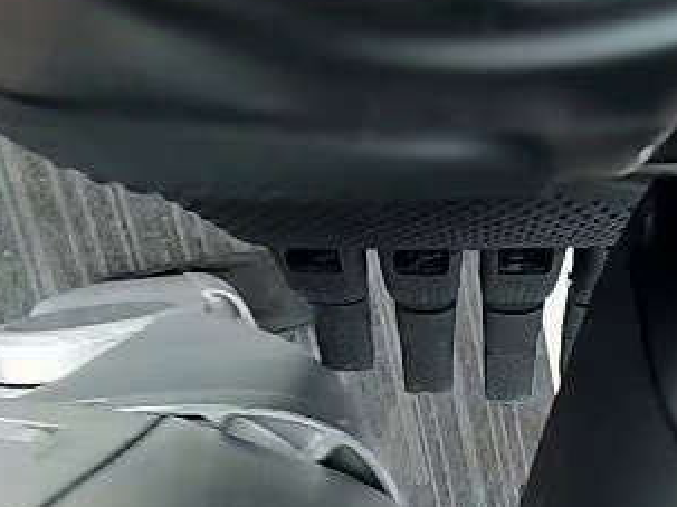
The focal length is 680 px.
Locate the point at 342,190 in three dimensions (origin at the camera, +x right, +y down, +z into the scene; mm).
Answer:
(1, -6, 68)

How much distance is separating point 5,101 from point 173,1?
0.070 feet

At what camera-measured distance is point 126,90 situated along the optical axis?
0.191ft

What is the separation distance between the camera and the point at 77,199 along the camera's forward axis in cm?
60.3

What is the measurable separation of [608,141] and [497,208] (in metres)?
0.04

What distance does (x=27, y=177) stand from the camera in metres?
0.60

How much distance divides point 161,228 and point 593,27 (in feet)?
1.91

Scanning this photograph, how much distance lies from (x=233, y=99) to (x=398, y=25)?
0.56 inches

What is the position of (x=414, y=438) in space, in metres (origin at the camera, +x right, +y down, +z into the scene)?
(0.068, 0.173, 0.623)

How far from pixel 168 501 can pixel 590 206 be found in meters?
0.09

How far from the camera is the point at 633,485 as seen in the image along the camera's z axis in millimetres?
55

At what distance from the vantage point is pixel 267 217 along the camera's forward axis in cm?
10.6

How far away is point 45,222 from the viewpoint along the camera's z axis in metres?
0.60

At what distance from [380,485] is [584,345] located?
120mm

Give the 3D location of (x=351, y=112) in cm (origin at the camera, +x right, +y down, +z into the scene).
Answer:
(0.1, -1.0, 5.5)

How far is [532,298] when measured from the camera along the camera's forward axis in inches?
5.40

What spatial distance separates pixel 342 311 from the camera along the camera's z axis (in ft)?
0.54

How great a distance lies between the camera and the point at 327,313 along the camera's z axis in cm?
16.6
